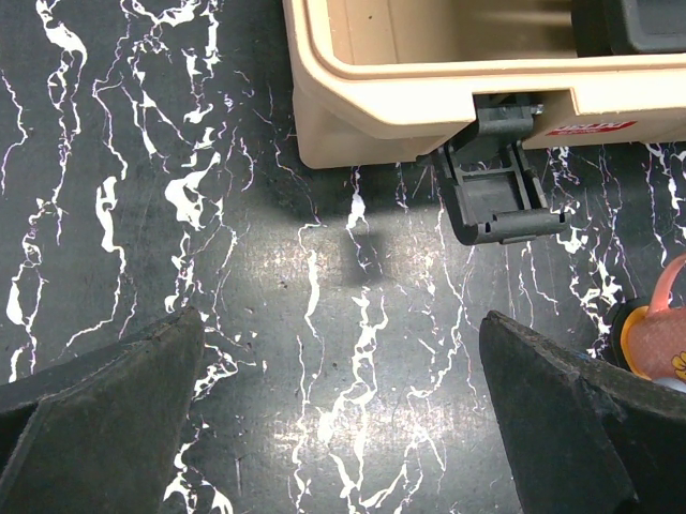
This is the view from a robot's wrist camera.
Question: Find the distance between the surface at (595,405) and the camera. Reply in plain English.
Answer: 3 inches, roughly.

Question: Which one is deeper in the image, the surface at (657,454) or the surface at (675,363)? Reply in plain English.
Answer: It would be the surface at (675,363).

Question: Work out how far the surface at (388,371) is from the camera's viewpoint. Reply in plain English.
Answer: The depth is 14 inches.

